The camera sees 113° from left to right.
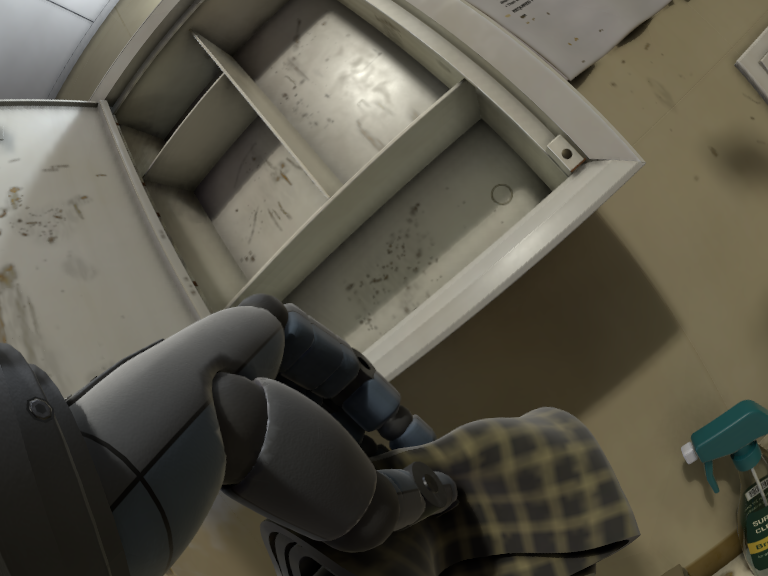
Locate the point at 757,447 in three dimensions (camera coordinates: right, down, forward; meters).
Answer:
(0.346, 0.148, 0.219)

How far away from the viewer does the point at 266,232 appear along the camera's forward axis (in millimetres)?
434

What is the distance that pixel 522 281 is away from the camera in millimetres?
354

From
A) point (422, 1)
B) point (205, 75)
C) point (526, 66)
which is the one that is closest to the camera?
point (526, 66)

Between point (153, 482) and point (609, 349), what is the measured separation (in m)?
0.38

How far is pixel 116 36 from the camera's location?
1.856 ft

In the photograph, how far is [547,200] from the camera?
8.89 inches

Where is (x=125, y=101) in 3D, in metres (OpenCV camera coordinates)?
(-0.337, -0.243, 0.389)

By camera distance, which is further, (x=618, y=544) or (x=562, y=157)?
(x=562, y=157)

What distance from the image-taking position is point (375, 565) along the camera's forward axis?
0.278ft

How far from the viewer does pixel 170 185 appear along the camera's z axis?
42.9cm

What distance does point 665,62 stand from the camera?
0.29 metres

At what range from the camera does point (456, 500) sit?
4.76 inches

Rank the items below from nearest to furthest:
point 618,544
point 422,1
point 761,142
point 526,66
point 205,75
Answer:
point 618,544 < point 526,66 < point 422,1 < point 761,142 < point 205,75

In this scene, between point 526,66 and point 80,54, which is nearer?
point 526,66

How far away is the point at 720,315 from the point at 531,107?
289mm

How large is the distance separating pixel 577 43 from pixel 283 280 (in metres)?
0.40

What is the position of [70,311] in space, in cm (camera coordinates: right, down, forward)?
(-23.0, 1.7, 22.1)

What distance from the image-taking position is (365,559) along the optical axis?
8.6 centimetres

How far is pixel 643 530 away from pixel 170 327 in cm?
52.4

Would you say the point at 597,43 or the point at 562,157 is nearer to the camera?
the point at 562,157

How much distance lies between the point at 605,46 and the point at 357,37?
0.28 metres

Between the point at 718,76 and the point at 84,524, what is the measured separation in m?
0.54
